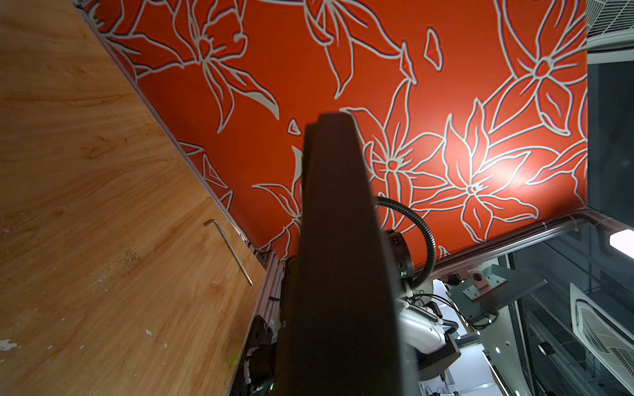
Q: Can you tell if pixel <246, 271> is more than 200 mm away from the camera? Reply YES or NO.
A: YES
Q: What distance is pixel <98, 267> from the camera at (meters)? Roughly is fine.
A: It's about 0.30 m away.
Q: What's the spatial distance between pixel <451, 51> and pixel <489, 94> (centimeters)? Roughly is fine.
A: ~14 cm
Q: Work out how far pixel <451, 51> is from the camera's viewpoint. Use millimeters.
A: The depth is 508 mm.
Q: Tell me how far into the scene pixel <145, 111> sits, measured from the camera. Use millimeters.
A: Somewhere near 475 mm.
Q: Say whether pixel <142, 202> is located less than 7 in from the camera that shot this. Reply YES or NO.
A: NO
